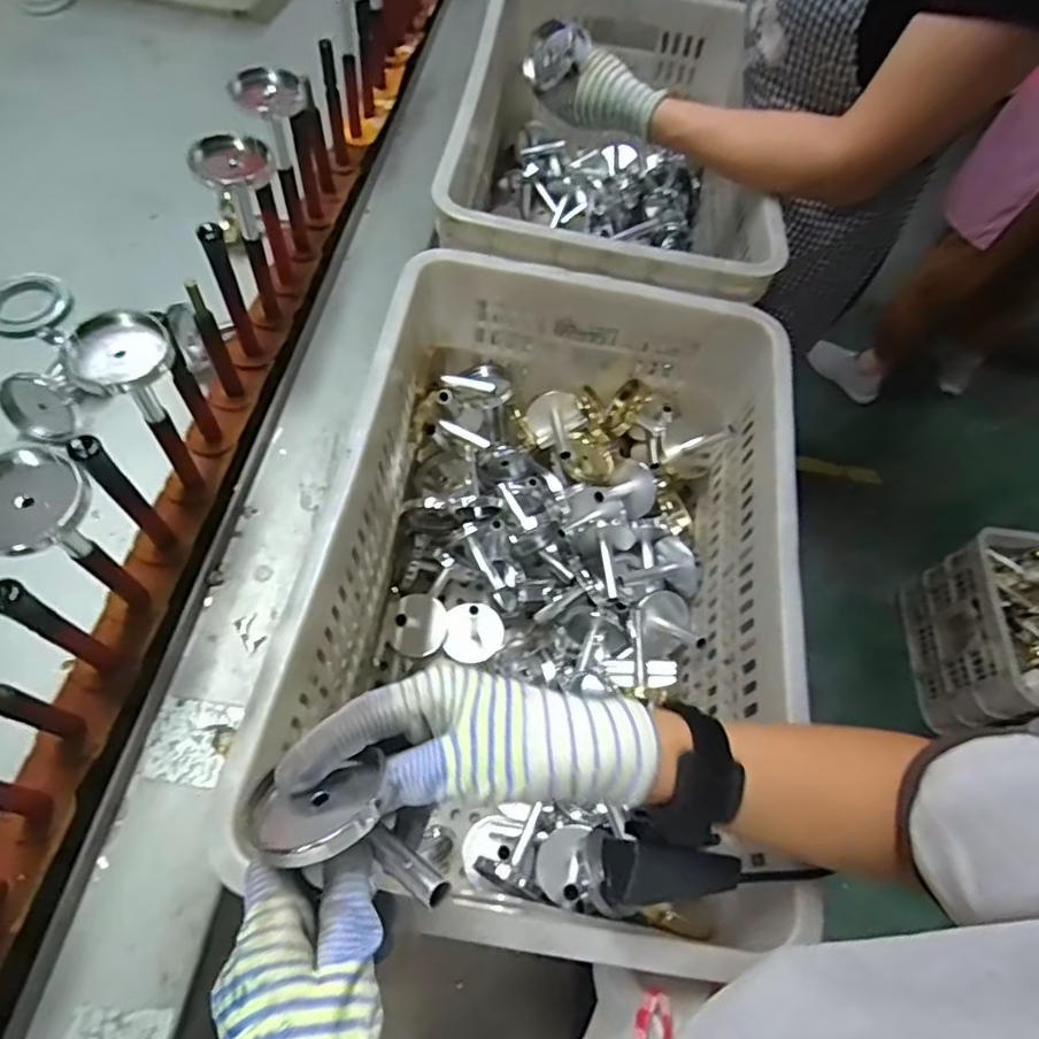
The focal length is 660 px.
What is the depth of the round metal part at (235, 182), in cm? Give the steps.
Endpoints: (191, 147), (261, 238)
Physical span ≈ 9.9 cm
Apparent span = sqrt((261 - 191)^2 + (238 - 147)^2) = 115 px
Depth = focal length * physical span / apparent span = 660 * 9.9 / 115 = 56.8 cm
